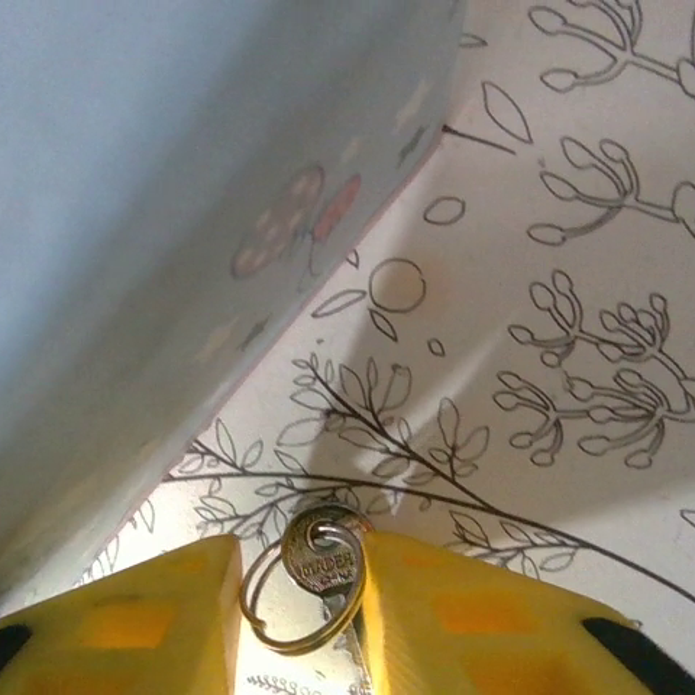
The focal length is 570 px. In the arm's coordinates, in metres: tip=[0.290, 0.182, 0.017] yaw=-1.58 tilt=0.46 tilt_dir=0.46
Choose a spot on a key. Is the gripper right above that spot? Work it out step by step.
Key: at (325, 558)
Where the gripper would land: (307, 552)
Error right in the image ≈ 0.003 m
Error up in the image ≈ -0.001 m
Image right, in the arm's axes = (cos(yaw), sin(yaw)) = (cos(-1.58), sin(-1.58)) = (-0.009, -1.000)
Image up, in the arm's axes = (-sin(yaw), cos(yaw)) = (1.000, -0.009)
Move = error right * image right + error up * image up = 0.003 * (-0.009, -1.000) + (-0.001) * (1.000, -0.009) = (-0.001, -0.003) m
New position = tip + move = (0.290, 0.182) + (-0.001, -0.003) = (0.289, 0.179) m
Distance to move = sqrt((-0.001)^2 + (-0.003)^2) = 0.003 m
Lined up (within 0.02 m)? 0.003 < 0.02, so yes
